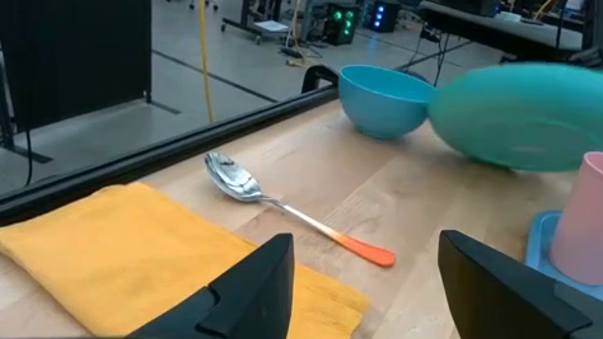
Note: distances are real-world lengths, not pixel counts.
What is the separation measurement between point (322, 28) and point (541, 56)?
10.808 feet

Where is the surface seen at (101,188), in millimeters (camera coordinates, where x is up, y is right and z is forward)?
(-17, -172, 364)

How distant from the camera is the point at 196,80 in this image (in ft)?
10.265

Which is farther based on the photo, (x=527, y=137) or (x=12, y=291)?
(x=527, y=137)

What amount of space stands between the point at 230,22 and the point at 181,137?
4296 mm

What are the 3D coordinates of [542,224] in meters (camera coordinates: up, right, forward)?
(-0.057, 0.251, 0.412)

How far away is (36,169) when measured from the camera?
181.2 cm

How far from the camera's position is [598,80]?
376mm

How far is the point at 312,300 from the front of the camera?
28.6cm

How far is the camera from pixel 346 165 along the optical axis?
0.499m

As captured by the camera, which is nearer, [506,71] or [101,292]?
[101,292]

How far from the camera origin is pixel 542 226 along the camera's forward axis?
1.346ft

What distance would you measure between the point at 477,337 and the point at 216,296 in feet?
0.178

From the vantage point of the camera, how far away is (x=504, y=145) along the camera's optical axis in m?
0.482

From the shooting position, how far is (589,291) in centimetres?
36.3

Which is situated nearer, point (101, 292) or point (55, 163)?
point (101, 292)

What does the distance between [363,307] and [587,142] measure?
0.317m

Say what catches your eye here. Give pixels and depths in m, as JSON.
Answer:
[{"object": "napkin", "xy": [157, 264], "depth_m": 0.294}]
